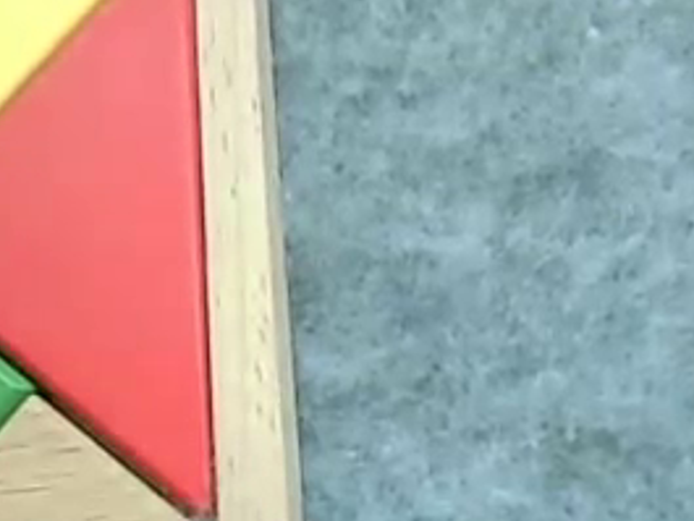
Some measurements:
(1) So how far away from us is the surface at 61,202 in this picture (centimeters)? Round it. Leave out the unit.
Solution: 17
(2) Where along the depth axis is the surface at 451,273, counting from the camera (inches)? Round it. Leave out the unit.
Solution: 6
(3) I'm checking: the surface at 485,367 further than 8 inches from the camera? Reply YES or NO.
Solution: NO
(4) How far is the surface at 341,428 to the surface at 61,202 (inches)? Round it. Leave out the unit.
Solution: 2
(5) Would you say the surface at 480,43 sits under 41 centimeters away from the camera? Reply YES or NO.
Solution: YES
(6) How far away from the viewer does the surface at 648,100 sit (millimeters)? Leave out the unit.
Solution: 165
